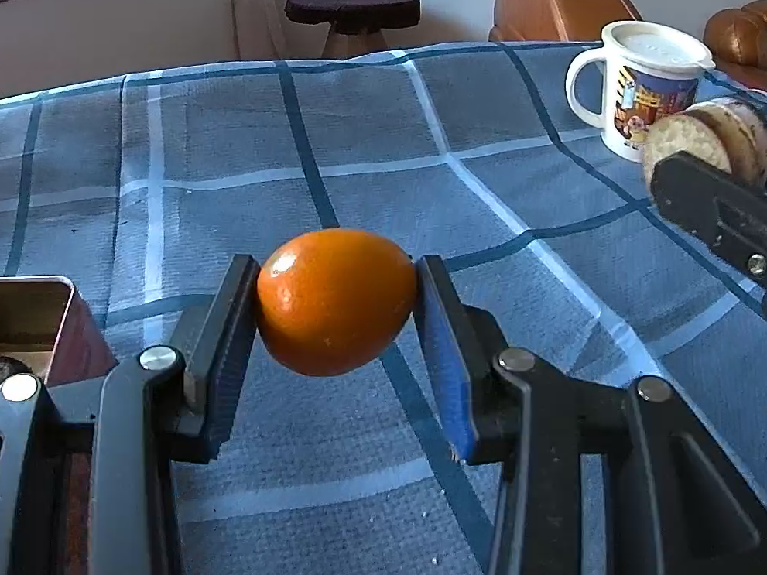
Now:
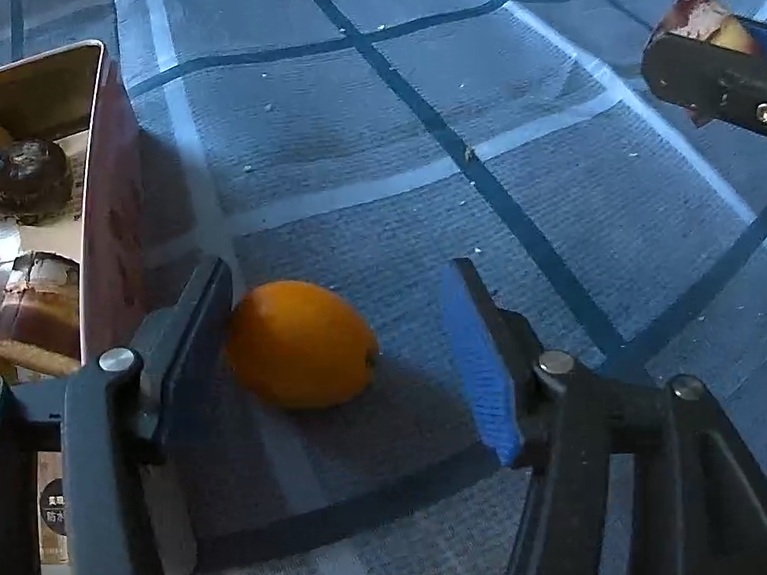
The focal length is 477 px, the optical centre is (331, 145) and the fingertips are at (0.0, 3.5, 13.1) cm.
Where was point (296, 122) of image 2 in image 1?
[269, 396]
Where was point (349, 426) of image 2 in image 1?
out of view
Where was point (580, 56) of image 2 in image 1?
[605, 317]
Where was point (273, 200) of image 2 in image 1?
[226, 490]
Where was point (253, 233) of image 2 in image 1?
[202, 521]
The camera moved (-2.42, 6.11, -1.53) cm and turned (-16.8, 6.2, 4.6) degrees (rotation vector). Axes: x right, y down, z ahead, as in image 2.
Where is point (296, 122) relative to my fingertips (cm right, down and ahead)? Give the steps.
In image 1: (269, 396)
Lens distortion: too large to triangulate
Depth by eye ~ 21.0 cm
Right of the camera = (x - centre x) * depth / focal length = (296 - 331) * 21.0 / 477 = -1.5 cm
Down from the camera = (y - centre y) * depth / focal length = (122 - 145) * 21.0 / 477 = -1.0 cm
From the fingertips = (right, down, depth) - fingertips = (-1.5, -1.0, 21.0) - (0.0, 3.5, 13.1) = (-1.5, -4.5, 7.9) cm
Between the fingers? no
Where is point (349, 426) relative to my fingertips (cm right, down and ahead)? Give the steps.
In image 1: out of view, so can't triangulate
Depth by eye ~ 11.6 cm
Right of the camera ~ 0.5 cm
Down from the camera ~ 7.8 cm
From the fingertips = (right, down, depth) - fingertips = (0.5, 7.8, 11.6) - (0.0, 3.5, 13.1) = (0.5, 4.3, -1.5) cm
Between the fingers? no
